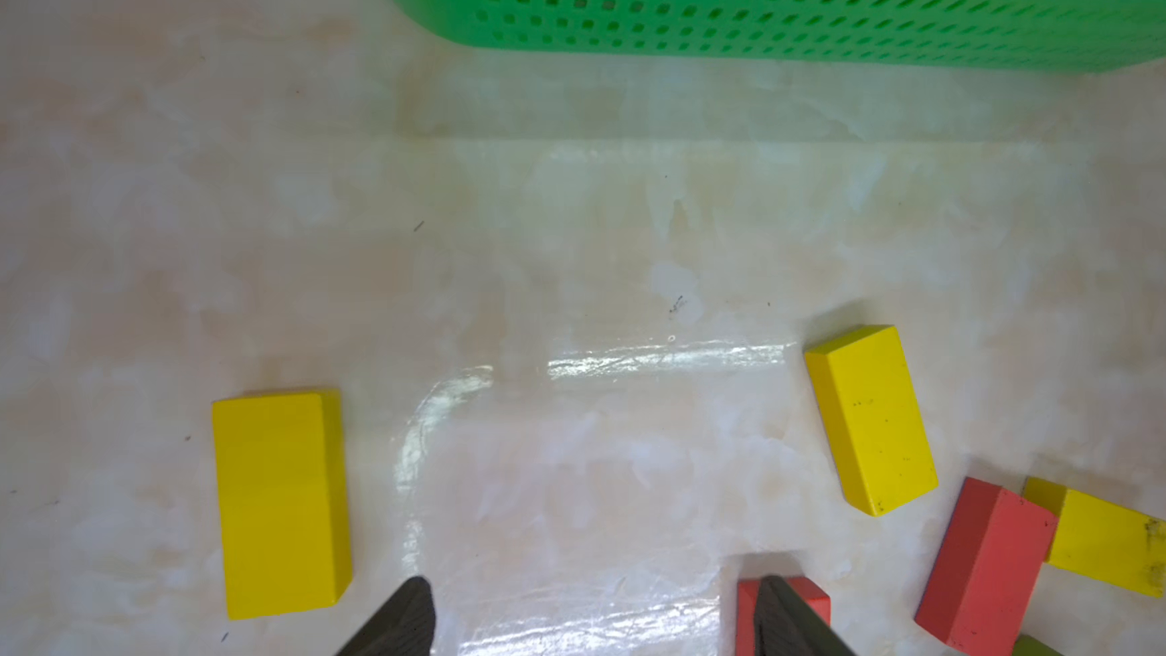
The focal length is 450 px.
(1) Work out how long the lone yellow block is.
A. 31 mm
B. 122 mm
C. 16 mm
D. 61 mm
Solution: D
